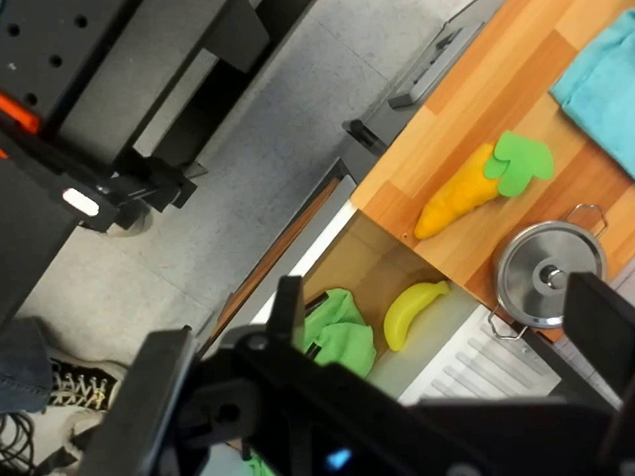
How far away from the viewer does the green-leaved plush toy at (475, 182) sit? roughly 40.6 cm
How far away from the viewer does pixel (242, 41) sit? roughly 74.5 cm
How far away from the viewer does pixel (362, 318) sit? roughly 57.1 cm
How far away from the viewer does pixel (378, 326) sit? roughly 57.7 cm
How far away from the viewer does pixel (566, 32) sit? roughly 41.0 cm
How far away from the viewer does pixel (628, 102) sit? roughly 40.6 cm
